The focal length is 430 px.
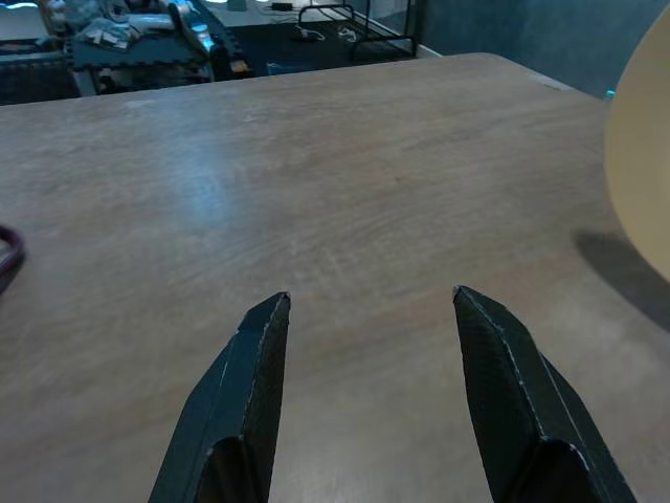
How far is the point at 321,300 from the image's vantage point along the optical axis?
0.23 m

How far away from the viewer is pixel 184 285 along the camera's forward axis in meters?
0.23

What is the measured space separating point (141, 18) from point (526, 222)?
158.6cm

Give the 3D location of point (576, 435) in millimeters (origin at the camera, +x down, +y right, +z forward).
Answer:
(28, 36, 65)

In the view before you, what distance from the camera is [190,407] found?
72mm

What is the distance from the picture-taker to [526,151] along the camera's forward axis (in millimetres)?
369

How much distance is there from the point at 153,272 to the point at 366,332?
0.12m

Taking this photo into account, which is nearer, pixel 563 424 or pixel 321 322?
pixel 563 424

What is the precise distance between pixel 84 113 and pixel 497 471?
1.443ft

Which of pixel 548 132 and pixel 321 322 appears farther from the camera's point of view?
pixel 548 132

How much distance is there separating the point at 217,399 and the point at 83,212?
0.26 metres

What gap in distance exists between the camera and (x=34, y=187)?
0.978 feet

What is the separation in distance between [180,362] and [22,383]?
0.07m

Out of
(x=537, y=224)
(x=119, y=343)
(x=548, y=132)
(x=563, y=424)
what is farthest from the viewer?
(x=548, y=132)

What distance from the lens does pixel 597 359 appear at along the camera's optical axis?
204 mm

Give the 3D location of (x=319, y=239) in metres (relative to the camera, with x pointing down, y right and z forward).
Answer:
(-0.008, -0.012, 0.266)

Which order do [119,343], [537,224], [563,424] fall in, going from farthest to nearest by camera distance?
[537,224] > [119,343] > [563,424]

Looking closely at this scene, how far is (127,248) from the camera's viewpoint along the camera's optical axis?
252 mm

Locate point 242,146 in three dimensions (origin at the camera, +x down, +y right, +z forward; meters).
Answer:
(-0.087, -0.080, 0.355)

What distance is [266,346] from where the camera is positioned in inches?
3.32

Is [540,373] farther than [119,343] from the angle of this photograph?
No

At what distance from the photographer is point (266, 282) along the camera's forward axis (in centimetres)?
23.5

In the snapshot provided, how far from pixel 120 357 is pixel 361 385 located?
0.11 metres
